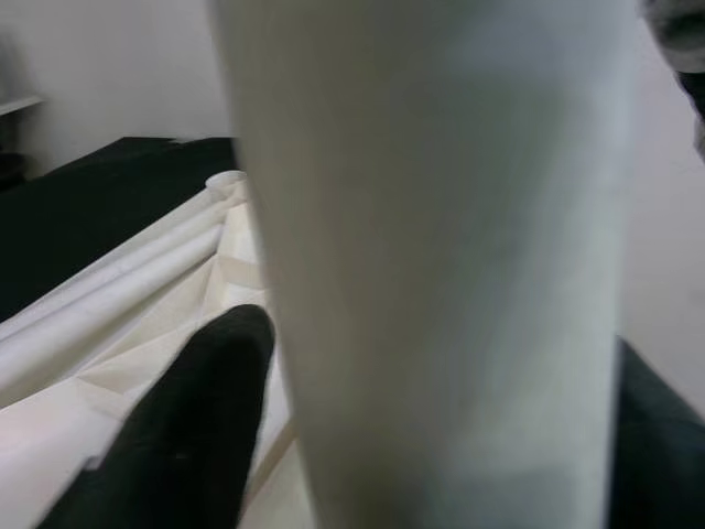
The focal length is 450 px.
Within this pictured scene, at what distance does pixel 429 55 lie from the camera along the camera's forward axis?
0.148ft

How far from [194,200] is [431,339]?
1.653 feet

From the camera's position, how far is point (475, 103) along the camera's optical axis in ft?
0.15

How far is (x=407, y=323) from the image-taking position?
0.188ft

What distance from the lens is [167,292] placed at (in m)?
0.38

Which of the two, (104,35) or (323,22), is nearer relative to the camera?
(323,22)

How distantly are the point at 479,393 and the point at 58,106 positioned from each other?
3.598 ft

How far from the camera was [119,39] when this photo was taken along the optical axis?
79.3 centimetres

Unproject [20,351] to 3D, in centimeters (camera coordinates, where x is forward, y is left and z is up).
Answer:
(30.5, 23.2, -5.9)

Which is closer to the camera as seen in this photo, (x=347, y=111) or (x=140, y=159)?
(x=347, y=111)

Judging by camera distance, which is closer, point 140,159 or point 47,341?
point 47,341

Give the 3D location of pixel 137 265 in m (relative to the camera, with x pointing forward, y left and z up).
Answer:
(0.394, 0.196, 0.000)

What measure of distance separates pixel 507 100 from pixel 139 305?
37.2 cm

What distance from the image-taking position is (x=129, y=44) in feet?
2.60

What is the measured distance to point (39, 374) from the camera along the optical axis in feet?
0.99

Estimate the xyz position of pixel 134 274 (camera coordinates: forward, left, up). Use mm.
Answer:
(377, 189, -8)

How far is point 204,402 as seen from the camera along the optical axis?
0.07 meters

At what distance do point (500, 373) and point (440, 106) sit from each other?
3.5cm

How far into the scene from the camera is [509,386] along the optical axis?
2.35 inches

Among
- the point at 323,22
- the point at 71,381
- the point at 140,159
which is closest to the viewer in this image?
the point at 323,22

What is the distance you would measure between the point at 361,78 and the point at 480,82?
0.01 metres

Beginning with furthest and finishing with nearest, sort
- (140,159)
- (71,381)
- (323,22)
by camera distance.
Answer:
(140,159) > (71,381) > (323,22)

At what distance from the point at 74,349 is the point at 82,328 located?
1.6 cm
